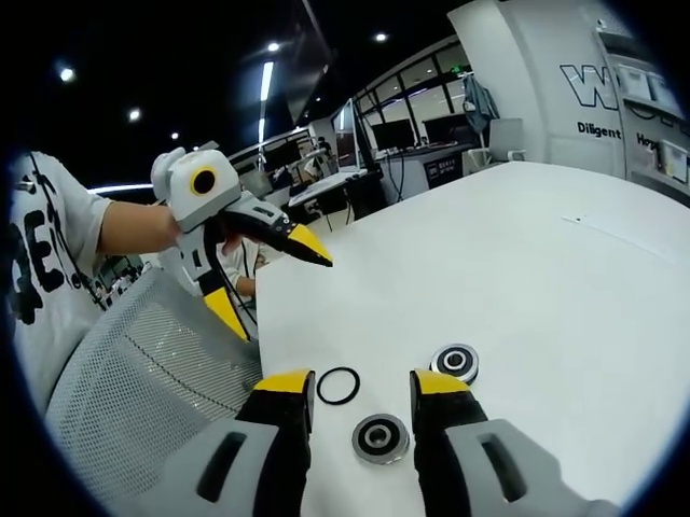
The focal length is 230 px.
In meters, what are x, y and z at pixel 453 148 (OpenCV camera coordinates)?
(0.950, -1.148, 1.884)

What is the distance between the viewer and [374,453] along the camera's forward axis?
117mm

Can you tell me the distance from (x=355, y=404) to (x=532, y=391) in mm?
155

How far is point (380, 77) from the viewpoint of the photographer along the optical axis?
11.242 feet

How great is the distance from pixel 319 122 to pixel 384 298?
5.704m

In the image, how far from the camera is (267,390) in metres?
0.081

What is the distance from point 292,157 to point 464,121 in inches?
107.98

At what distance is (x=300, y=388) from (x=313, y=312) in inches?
9.39

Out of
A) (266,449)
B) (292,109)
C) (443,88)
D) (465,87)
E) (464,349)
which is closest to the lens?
(266,449)

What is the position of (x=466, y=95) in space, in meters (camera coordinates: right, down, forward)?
(1.137, -1.759, 1.670)

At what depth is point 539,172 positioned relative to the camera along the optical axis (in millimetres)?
583

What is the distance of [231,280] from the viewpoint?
834mm

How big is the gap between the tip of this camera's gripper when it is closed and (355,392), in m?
0.084

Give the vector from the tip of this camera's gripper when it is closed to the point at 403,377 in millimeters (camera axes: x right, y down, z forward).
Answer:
(39, 41, 62)

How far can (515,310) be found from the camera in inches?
7.89

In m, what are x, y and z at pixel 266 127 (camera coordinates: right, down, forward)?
(-2.048, -3.156, 4.262)

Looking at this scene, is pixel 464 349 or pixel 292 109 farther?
pixel 292 109

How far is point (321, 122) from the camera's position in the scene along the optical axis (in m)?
4.714

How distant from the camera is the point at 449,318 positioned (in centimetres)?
23.1

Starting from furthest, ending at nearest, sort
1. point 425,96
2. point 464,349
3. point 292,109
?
1. point 425,96
2. point 292,109
3. point 464,349

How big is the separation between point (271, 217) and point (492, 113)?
2.477m

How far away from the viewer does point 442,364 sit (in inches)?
6.55

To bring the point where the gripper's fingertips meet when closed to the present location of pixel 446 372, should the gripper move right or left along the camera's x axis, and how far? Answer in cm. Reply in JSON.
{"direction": "right", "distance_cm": 6.9}

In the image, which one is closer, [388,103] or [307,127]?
[388,103]

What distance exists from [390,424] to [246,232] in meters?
0.224

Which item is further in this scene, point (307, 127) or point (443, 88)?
point (307, 127)

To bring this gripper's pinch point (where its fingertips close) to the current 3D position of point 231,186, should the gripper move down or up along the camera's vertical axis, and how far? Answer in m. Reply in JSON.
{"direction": "up", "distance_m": 0.140}
